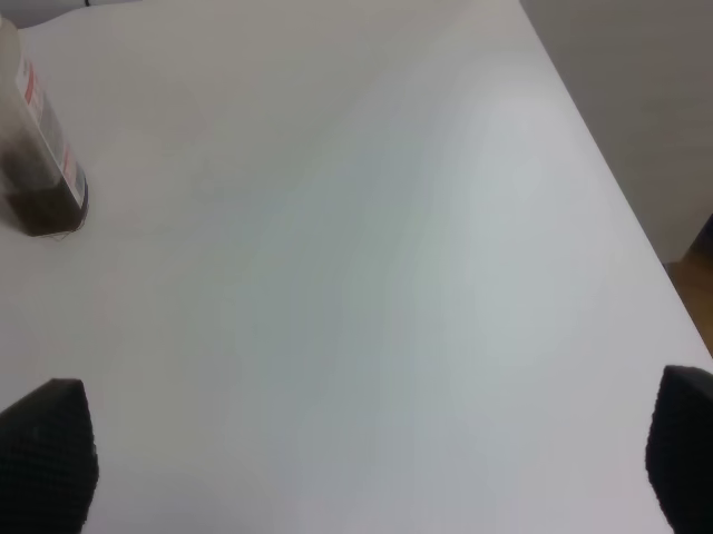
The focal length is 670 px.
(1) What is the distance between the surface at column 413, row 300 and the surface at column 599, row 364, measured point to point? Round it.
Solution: Around 4 inches
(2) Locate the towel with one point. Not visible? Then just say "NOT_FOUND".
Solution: NOT_FOUND
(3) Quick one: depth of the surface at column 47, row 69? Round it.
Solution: Around 22 inches
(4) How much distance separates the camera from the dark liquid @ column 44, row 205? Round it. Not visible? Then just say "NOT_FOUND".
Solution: Around 17 inches
